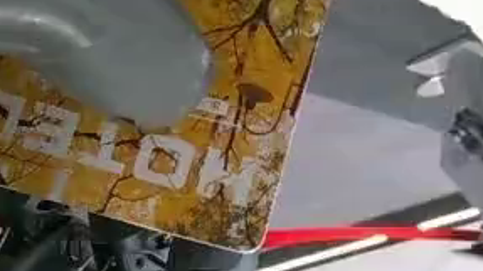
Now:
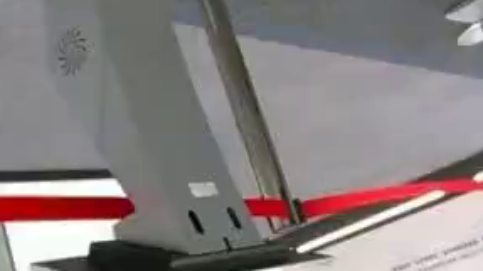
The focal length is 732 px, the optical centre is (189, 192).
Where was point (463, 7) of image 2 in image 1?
[424, 60]
